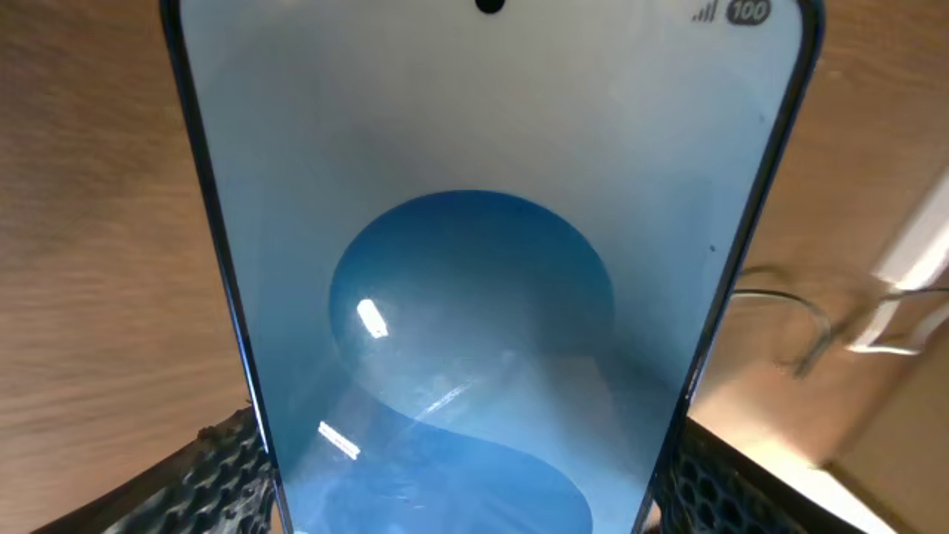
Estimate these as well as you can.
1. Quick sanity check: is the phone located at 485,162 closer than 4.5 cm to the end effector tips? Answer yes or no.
No.
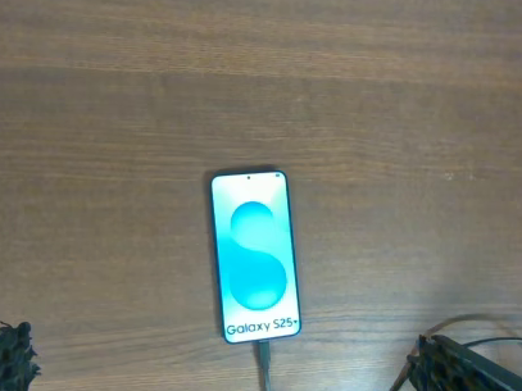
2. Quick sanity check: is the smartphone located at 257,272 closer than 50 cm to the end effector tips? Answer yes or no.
Yes.
